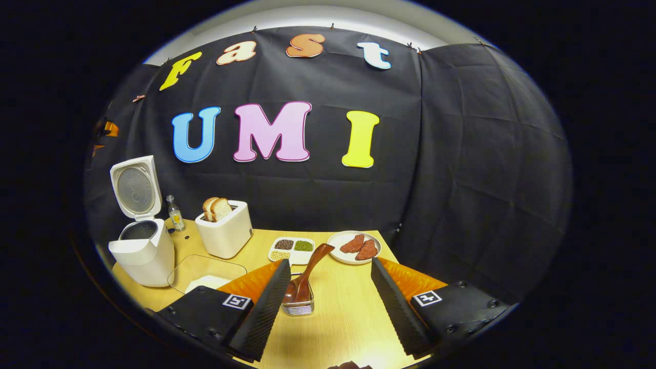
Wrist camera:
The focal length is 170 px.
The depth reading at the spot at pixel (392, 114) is 75.3 centimetres.
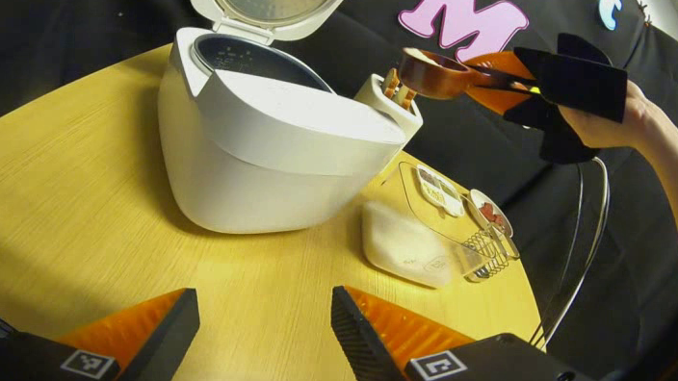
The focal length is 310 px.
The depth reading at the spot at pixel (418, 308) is 40.7 centimetres.
